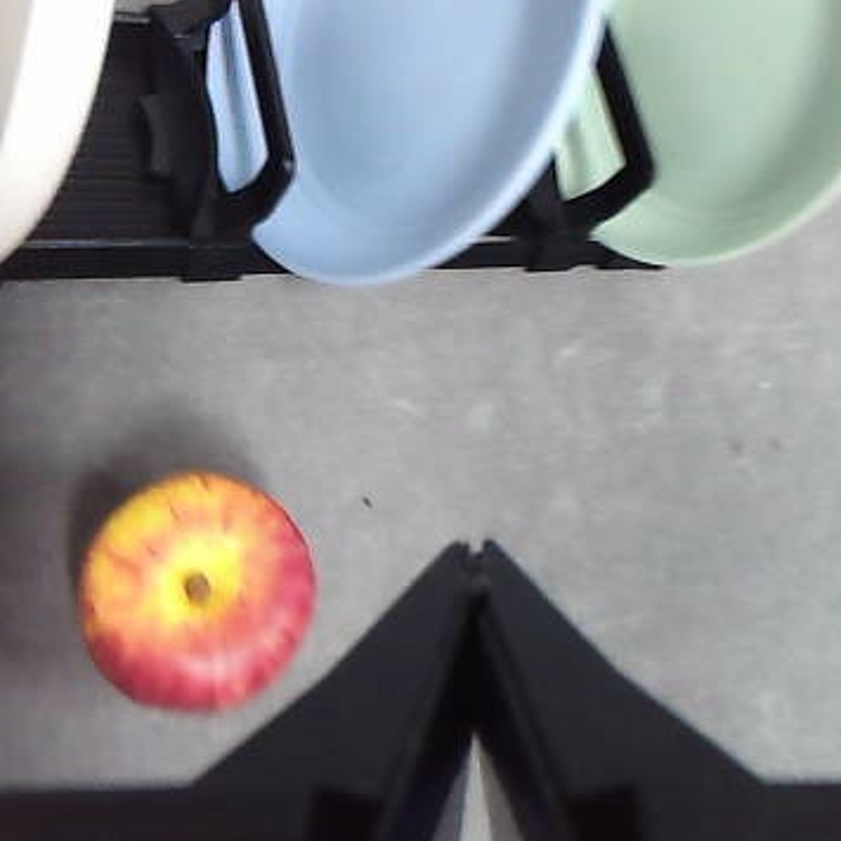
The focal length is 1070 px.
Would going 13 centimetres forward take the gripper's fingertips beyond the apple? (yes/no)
no
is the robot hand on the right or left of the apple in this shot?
right
